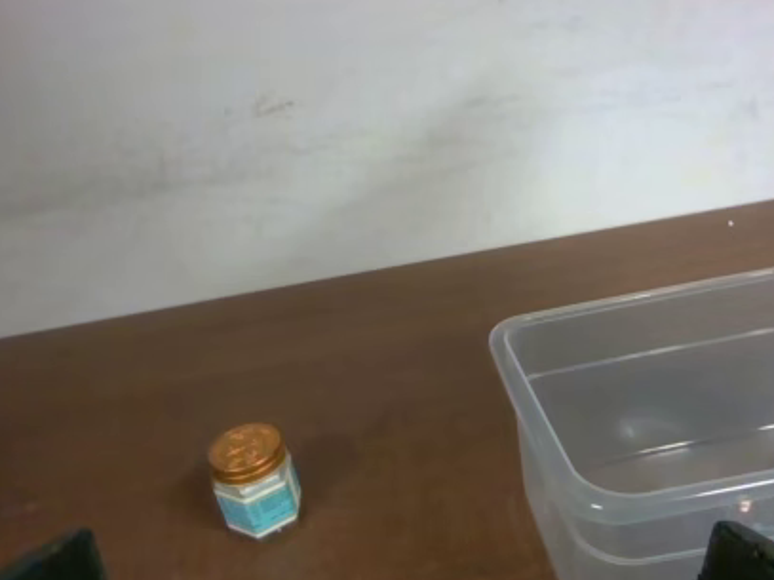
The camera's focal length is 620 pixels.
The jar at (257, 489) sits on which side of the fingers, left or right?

Left.

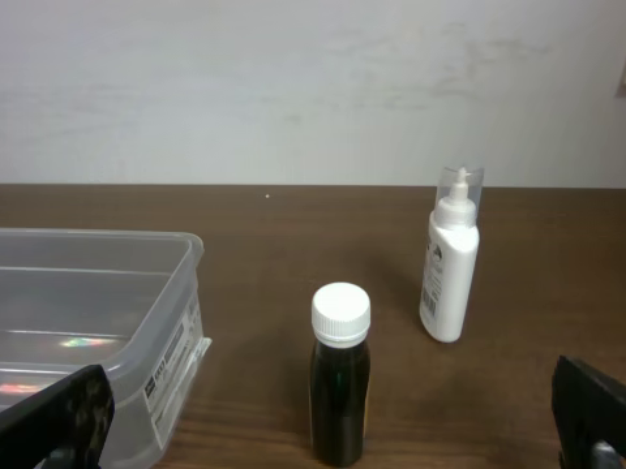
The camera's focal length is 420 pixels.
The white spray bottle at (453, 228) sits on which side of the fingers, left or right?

Right.

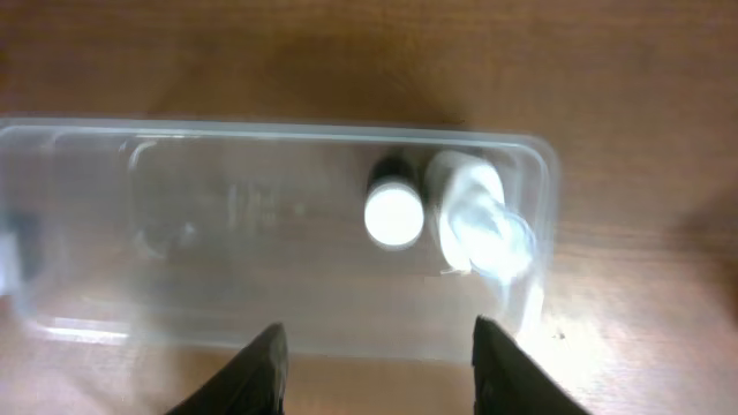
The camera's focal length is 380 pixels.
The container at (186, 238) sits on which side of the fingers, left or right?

Left.

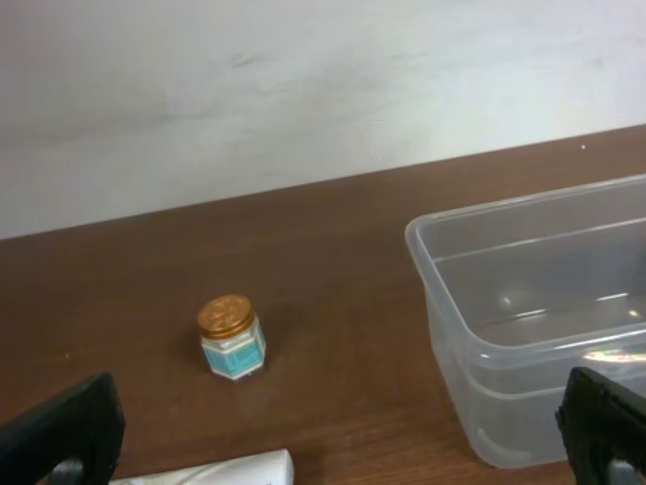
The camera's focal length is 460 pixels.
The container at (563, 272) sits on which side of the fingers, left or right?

Right.

